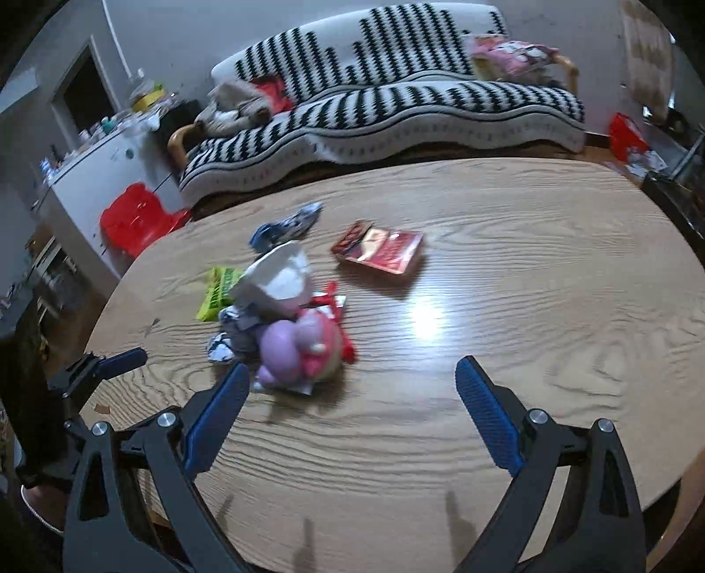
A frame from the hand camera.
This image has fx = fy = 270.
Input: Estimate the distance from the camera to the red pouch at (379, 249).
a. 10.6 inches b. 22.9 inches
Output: a.
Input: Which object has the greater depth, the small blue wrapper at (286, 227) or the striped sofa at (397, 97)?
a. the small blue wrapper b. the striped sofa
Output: b.
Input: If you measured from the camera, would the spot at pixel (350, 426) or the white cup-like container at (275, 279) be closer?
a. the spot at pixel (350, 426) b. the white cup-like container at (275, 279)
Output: a.
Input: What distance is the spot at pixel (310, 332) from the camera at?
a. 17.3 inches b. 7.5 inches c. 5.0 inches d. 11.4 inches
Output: b.
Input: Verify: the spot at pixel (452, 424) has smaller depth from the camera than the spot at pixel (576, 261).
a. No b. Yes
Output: b.
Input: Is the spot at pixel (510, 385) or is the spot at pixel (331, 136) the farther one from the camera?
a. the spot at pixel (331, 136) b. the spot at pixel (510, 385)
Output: a.
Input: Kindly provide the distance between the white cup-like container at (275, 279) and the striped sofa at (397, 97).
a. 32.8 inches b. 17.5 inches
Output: a.
